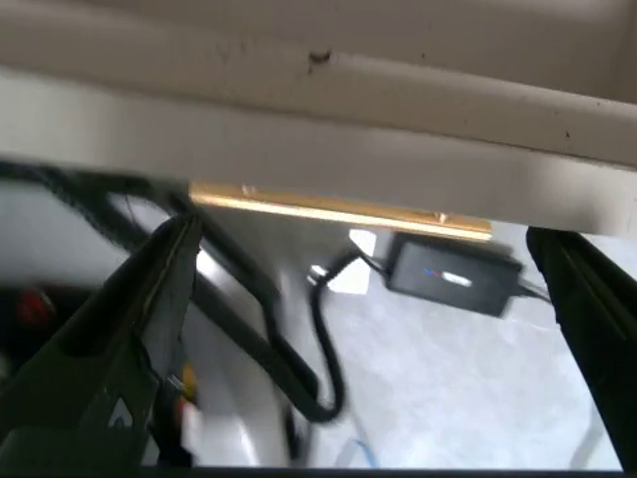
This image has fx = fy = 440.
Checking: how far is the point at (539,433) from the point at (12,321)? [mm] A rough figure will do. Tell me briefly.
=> Looks like 958 millimetres.
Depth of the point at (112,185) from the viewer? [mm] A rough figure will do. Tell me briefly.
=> Estimated at 415 millimetres.
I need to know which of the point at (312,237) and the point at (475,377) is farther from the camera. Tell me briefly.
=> The point at (475,377) sits farther back.
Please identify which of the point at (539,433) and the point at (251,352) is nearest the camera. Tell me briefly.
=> Looks like the point at (251,352).
